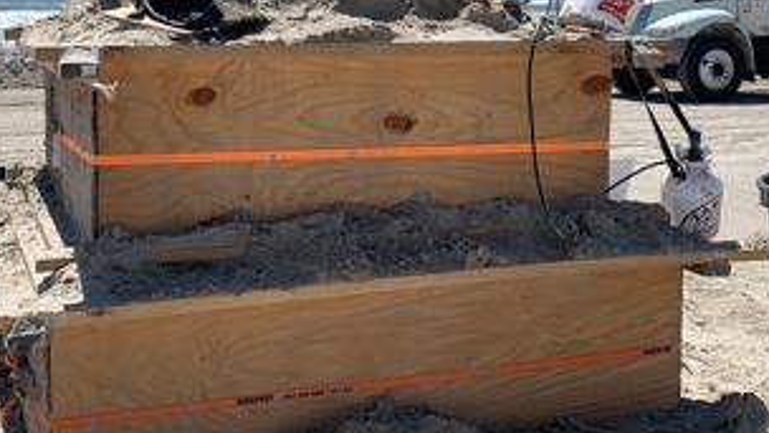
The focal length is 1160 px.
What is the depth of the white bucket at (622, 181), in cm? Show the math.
Edges: (623, 156), (621, 200)
Real size ≈ 16.1 cm
Size in the image = sqrt((623 - 621)^2 + (200 - 156)^2) = 44 px
Depth = focal length * real size / size in the image = 1160 * 16.1 / 44 = 424.5 cm
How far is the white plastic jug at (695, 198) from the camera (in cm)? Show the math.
Edges: (701, 144), (694, 235)
Real size ≈ 29.5 cm
Size in the image = sqrt((701 - 694)^2 + (235 - 144)^2) = 91 px
Depth = focal length * real size / size in the image = 1160 * 29.5 / 91 = 376.0 cm
